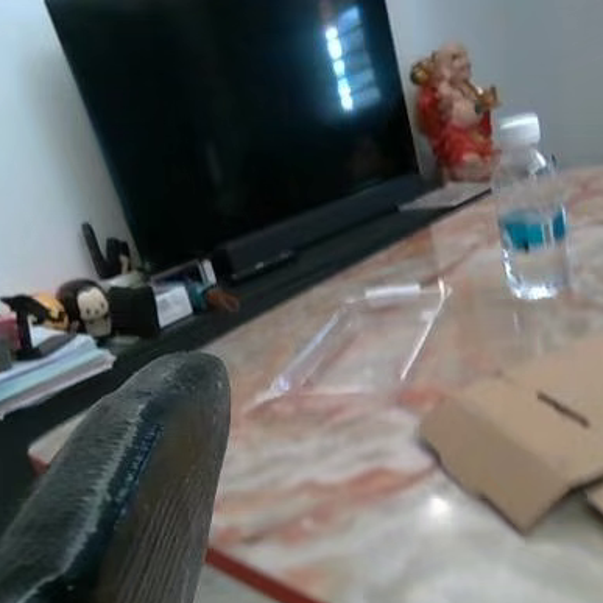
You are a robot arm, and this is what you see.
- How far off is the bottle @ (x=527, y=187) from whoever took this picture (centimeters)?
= 46.0
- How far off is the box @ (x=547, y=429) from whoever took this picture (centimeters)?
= 30.1
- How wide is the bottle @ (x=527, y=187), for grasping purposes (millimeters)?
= 49
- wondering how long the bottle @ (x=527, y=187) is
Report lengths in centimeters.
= 13.6
